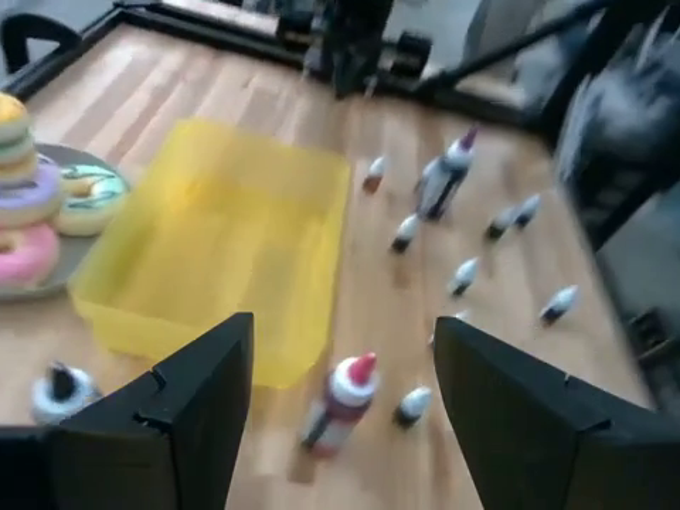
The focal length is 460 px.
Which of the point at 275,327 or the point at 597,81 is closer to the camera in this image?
the point at 275,327

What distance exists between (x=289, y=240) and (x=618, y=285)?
0.413 meters

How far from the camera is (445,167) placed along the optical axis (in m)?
0.530

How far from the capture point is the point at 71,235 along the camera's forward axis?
1.315ft

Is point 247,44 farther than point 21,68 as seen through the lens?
Yes

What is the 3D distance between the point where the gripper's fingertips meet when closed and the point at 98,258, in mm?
294

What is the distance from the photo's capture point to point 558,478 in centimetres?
6.6

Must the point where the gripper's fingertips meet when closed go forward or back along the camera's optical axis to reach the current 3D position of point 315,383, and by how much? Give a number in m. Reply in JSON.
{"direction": "forward", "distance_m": 0.268}

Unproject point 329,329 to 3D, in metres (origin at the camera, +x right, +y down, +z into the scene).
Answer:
(-0.010, 0.068, 0.419)

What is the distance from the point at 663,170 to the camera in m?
0.853

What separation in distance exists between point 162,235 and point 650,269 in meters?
2.369

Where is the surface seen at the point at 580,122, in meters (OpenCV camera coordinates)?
(0.382, -0.212, 0.755)

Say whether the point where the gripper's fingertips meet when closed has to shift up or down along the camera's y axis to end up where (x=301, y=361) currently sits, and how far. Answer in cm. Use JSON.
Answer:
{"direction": "down", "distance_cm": 6.0}

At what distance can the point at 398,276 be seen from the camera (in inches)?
19.24

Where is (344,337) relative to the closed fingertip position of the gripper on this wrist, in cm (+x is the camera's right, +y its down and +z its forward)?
(0.0, 5.5, 30.7)

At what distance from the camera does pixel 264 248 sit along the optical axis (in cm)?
46.1

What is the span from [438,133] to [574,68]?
273 millimetres

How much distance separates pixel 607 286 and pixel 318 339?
0.405 m

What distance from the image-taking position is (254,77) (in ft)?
2.292

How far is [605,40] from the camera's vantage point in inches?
29.63

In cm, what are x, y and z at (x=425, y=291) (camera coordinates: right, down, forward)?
(8.9, 3.8, 48.6)

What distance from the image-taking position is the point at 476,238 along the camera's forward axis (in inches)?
22.41

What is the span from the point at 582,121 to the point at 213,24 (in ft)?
2.109

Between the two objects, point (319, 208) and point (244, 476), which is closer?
point (244, 476)

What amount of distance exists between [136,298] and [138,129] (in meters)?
0.254

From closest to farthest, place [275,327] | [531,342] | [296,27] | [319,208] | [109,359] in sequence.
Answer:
1. [109,359]
2. [275,327]
3. [531,342]
4. [319,208]
5. [296,27]

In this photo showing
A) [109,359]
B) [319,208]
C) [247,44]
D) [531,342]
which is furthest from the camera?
[247,44]
